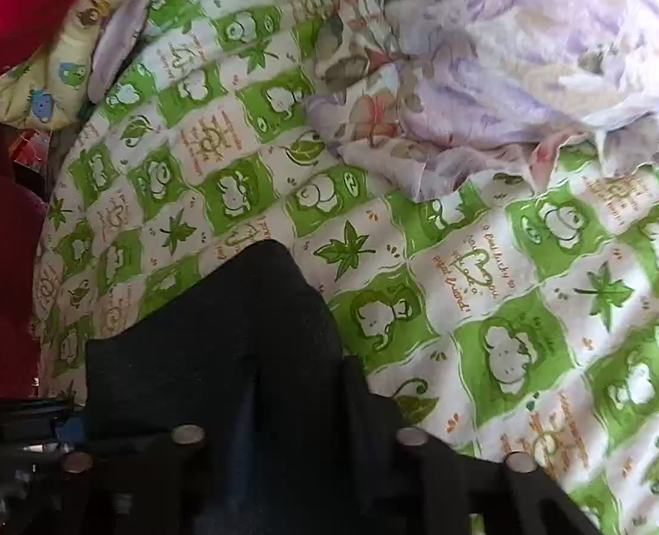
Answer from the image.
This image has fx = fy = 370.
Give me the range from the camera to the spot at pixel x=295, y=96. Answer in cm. 21.1 cm
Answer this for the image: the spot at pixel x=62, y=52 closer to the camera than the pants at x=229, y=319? no
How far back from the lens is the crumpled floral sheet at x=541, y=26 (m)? 0.123 m
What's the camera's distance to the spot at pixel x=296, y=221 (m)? 0.191 m
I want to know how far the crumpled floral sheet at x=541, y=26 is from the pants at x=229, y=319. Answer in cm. 19.0 cm
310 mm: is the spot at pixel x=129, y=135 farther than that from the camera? no
